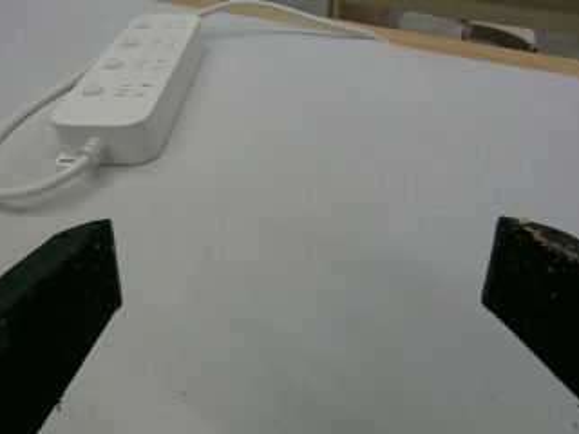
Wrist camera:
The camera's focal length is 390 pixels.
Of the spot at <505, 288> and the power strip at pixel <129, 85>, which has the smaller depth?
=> The spot at <505, 288>
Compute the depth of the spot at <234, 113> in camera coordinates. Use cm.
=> 30.1 centimetres
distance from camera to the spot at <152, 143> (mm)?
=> 251 millimetres
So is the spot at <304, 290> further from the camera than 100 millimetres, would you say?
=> Yes
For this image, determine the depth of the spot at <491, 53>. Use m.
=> 0.391 metres
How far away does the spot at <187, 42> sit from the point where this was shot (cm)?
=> 32.4 centimetres
